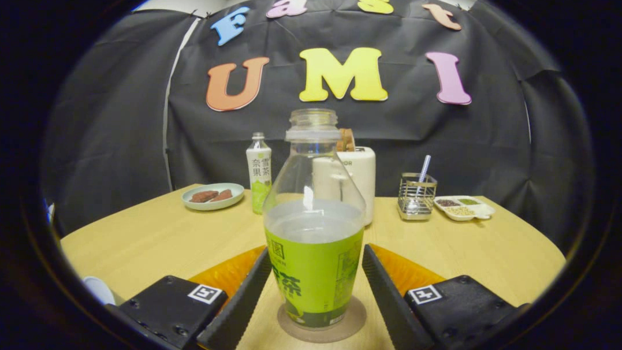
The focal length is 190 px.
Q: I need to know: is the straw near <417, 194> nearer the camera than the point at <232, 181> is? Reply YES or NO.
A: YES.
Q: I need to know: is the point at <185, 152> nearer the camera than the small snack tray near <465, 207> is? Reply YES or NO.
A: NO.
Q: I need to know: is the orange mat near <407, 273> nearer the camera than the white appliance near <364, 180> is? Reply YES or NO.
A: YES.
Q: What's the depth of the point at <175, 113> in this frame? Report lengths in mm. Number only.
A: 698
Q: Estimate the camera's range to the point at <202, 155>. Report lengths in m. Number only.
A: 0.725
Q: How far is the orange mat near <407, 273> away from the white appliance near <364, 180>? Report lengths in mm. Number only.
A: 250
